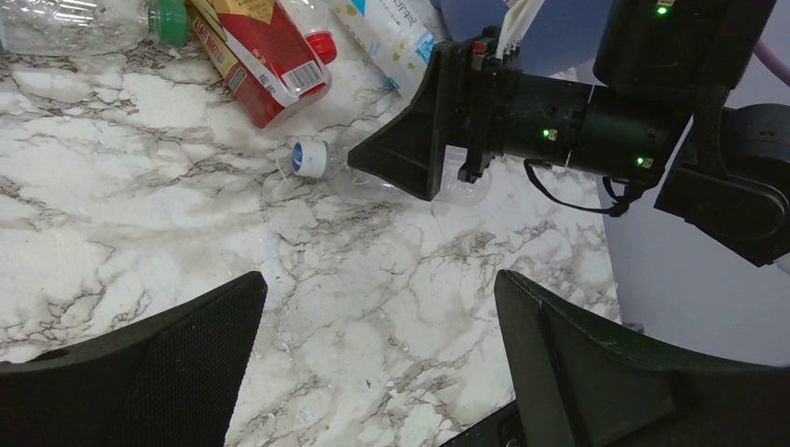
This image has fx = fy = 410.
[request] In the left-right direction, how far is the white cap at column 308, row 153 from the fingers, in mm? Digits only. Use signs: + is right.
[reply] -69
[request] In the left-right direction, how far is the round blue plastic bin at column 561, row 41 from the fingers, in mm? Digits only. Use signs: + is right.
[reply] 184
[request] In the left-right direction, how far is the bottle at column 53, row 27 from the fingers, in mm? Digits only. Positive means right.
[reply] -226
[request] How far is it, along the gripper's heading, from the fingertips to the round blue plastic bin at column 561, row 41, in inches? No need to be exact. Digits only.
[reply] 14
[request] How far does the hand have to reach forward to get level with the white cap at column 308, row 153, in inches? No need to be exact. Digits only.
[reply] 8
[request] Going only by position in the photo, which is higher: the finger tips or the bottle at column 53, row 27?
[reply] the bottle at column 53, row 27
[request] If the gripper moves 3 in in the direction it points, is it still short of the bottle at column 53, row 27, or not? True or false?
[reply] true
